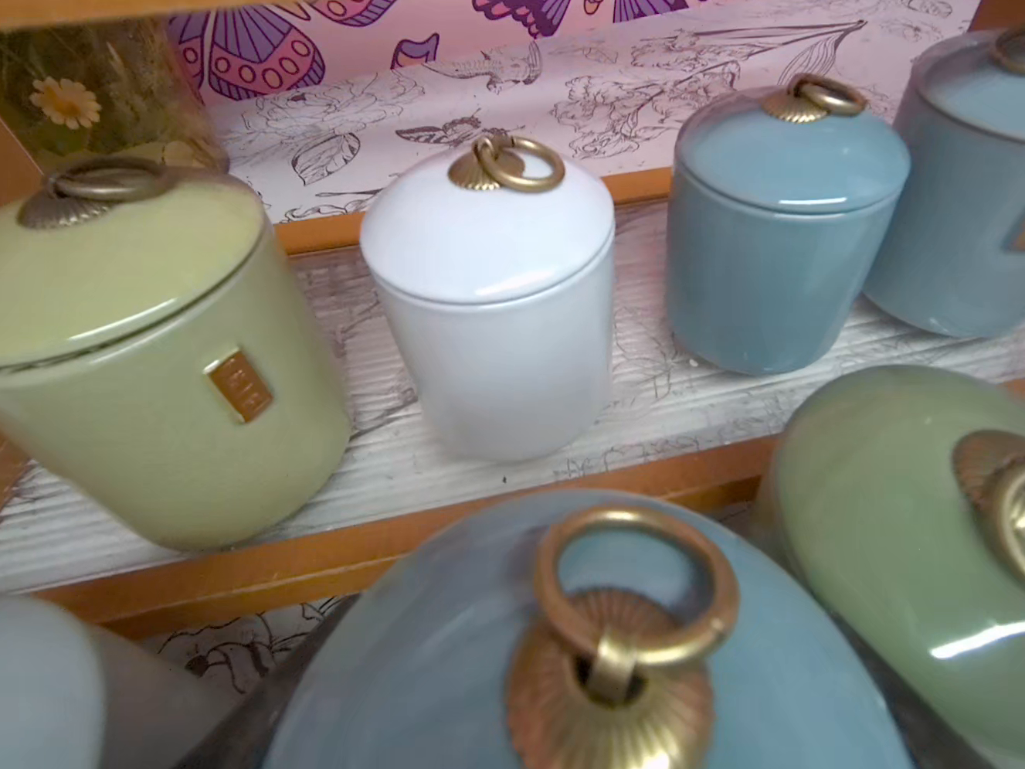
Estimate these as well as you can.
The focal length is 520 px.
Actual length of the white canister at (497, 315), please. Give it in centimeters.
Approx. 9.5 centimeters.
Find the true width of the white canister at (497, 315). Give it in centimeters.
Approx. 6.6 centimeters.
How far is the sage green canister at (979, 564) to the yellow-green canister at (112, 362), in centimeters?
Approx. 17.8 centimeters.
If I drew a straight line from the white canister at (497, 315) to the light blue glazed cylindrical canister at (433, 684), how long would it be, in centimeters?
Approx. 8.9 centimeters.
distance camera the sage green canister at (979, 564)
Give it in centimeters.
Approx. 8.9 centimeters.
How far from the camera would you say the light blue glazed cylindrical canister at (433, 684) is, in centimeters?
Approx. 5.9 centimeters.
